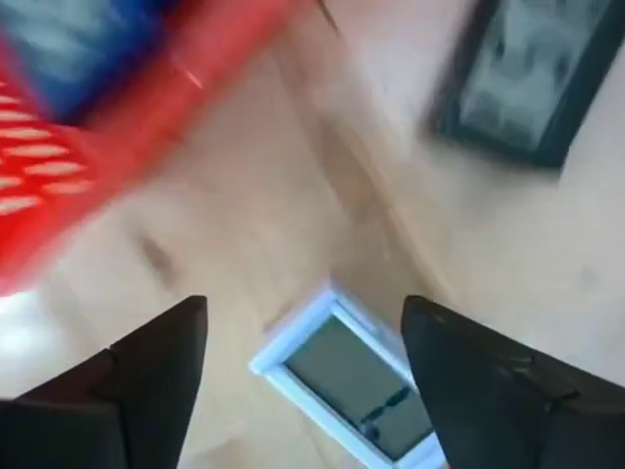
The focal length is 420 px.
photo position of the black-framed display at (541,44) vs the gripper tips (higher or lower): Higher
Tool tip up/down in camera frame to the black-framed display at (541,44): Up
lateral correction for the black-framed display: Right
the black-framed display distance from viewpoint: 4 inches
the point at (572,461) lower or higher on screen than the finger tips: Lower
